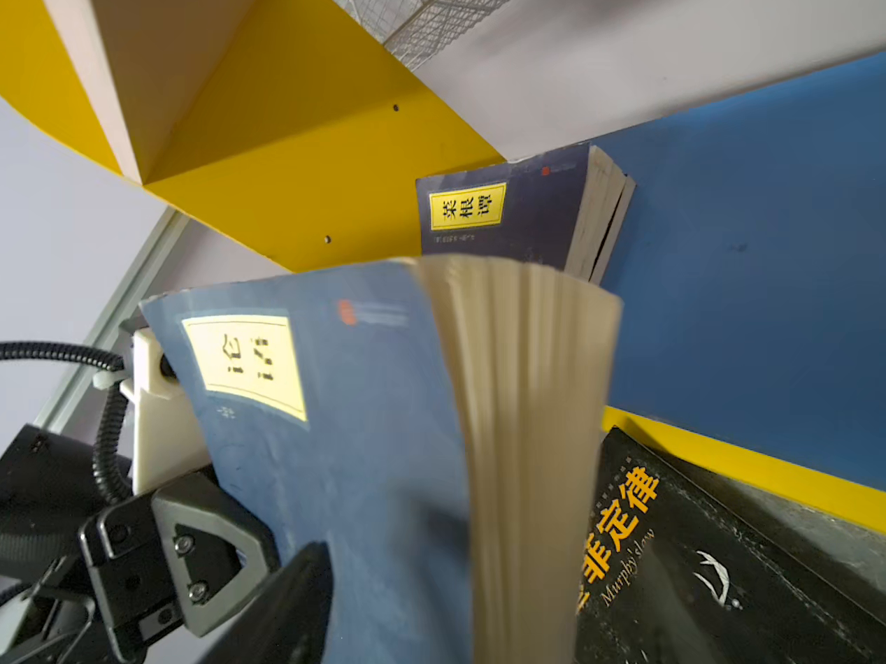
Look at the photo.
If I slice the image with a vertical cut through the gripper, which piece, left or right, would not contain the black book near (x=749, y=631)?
left
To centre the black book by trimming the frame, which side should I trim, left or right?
left
